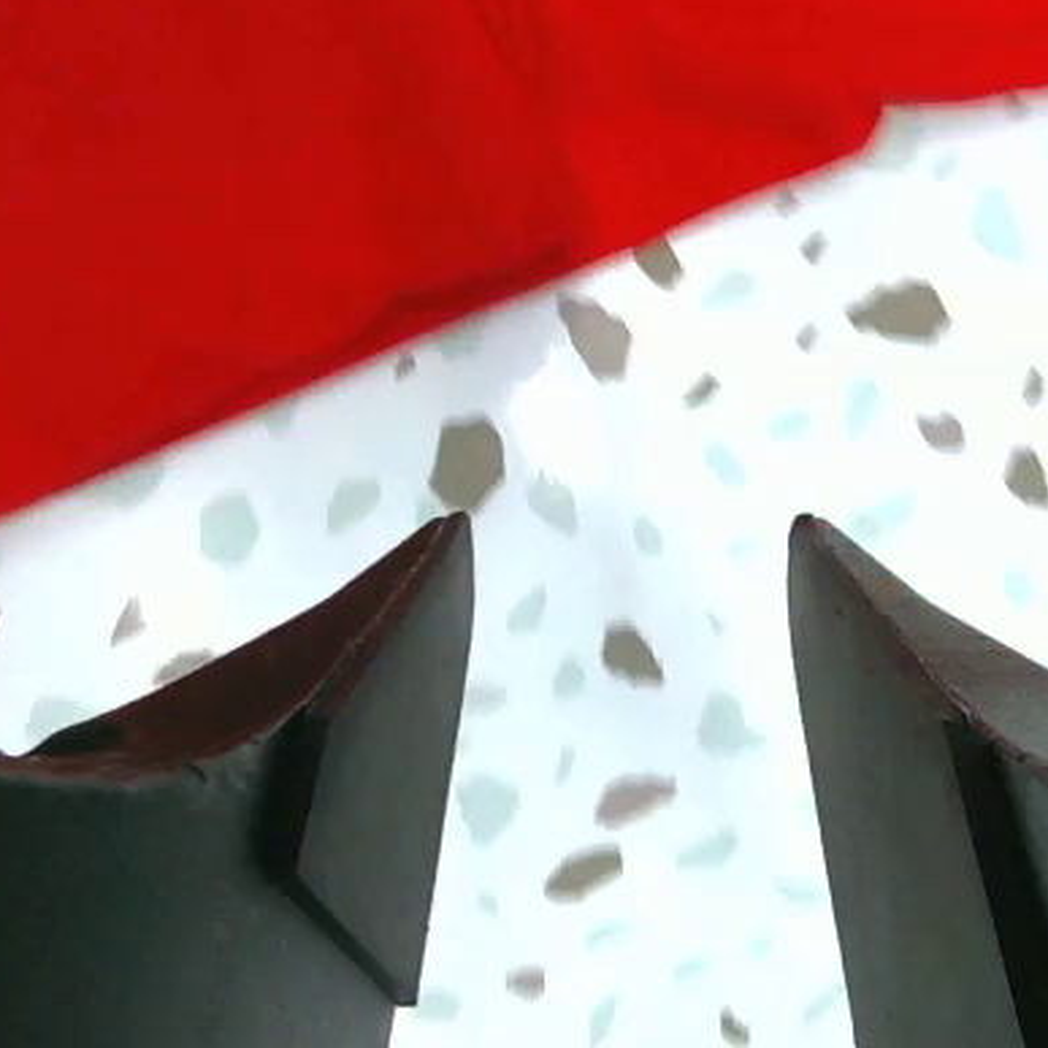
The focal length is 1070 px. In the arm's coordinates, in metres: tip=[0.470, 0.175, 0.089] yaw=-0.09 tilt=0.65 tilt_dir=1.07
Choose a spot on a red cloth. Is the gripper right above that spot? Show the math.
Red cloth: at (185, 74)
Spot straight below the gripper: (518, 397)
Offset right in the image: about -0.057 m
Offset up in the image: about 0.064 m
Image right, in the arm's axes = (cos(yaw), sin(yaw)) = (cos(-0.09), sin(-0.09)) = (0.996, -0.090)
Image up, in the arm's axes = (-sin(yaw), cos(yaw)) = (0.090, 0.996)
Move = offset right * image right + offset up * image up = -0.057 * (0.996, -0.090) + 0.064 * (0.090, 0.996) = (-0.051, 0.069) m
Target = tip + move = (0.470, 0.175) + (-0.051, 0.069) = (0.419, 0.244) m
Distance to move = sqrt((-0.051)^2 + 0.069^2) = 0.086 m
Lined up (within 0.02 m)? 0.086 >= 0.02, so no
